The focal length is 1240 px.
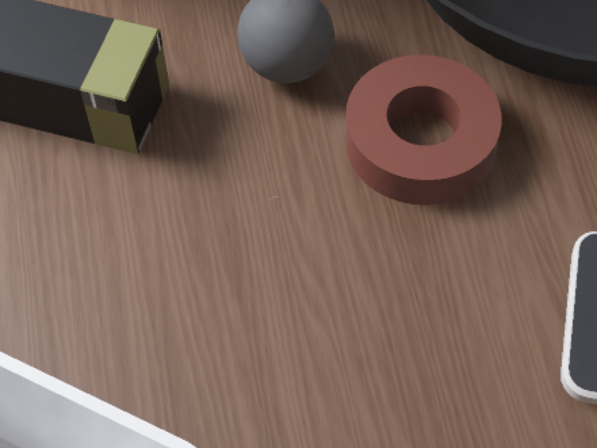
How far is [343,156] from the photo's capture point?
54.3 centimetres

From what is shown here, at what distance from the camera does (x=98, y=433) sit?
0.404 metres

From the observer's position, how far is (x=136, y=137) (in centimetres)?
53.5

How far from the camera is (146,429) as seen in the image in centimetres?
38.2

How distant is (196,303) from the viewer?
1.657ft
